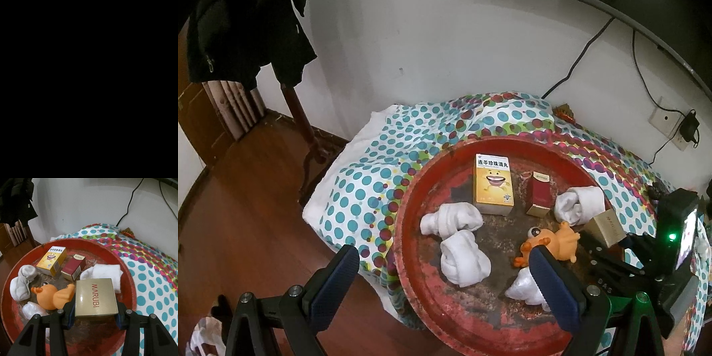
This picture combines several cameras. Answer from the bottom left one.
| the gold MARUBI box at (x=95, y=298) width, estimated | 42 mm |
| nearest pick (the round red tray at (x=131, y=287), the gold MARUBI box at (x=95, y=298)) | the gold MARUBI box |
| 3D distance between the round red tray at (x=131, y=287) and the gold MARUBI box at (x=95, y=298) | 87 mm |
